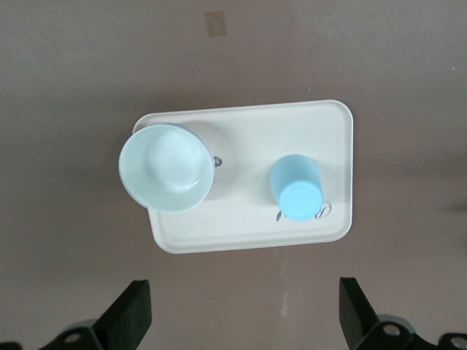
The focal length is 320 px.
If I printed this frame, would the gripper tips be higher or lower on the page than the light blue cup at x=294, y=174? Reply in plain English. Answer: In the frame, the gripper tips appear lower than the light blue cup at x=294, y=174.
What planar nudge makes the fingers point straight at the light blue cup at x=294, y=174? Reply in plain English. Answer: Along its own axes, the gripper should go toward the light blue cup at x=294, y=174 by 45 mm to the right and 27 mm up.
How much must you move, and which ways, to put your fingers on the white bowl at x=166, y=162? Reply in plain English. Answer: To land the fingertips on the white bowl, translate the gripper 131 mm to the left, 39 mm up and 287 mm forward.
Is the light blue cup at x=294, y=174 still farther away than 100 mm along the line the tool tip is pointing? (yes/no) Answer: yes
